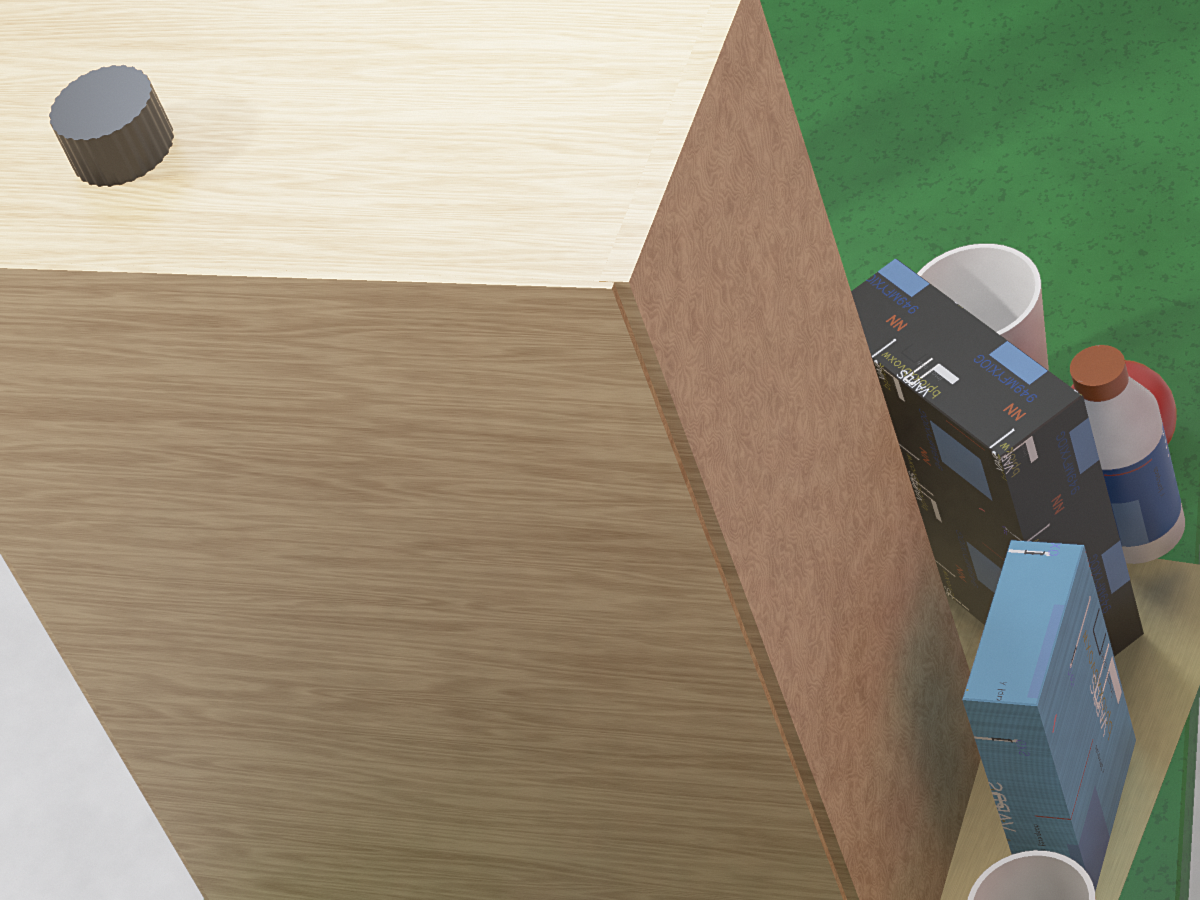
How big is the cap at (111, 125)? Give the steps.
Actual size ≈ 5.4 cm
Edge pixels: (86, 74), (137, 177)
Size in the image = sqrt((137 - 86)^2 + (177 - 74)^2) = 115 px
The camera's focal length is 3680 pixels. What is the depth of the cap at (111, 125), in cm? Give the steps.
Depth = focal length * actual size / size in the image = 3680 * 5.4 / 115 = 172.8 cm
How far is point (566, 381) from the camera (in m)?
1.577
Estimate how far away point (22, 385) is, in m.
1.700
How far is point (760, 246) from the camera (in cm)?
166.0
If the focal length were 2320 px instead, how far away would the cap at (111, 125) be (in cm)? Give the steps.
Depth = focal length * actual size / size in the image = 2320 * 5.4 / 115 = 108.9 cm
